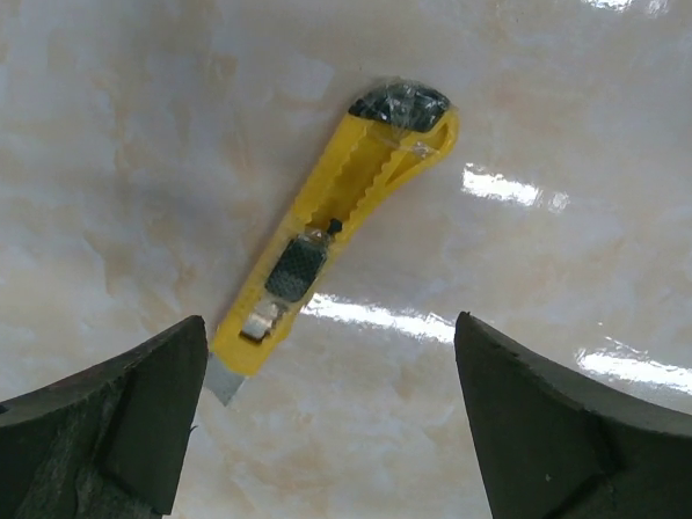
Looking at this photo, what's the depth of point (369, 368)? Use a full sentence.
From where the picture was taken, point (369, 368) is about 7.6 in away.

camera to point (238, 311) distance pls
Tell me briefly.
The photo places point (238, 311) at a depth of 6.7 in.

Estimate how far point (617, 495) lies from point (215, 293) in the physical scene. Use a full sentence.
In the real scene, point (215, 293) and point (617, 495) are separated by 5.8 in, point to point.

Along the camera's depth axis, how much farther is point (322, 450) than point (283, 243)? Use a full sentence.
Behind point (283, 243), at a greater camera distance, sits point (322, 450), by 2.3 in.

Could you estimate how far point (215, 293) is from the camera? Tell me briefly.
Point (215, 293) sits 7.0 in from the camera.

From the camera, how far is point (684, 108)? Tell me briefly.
The camera is separated from point (684, 108) by 5.6 in.

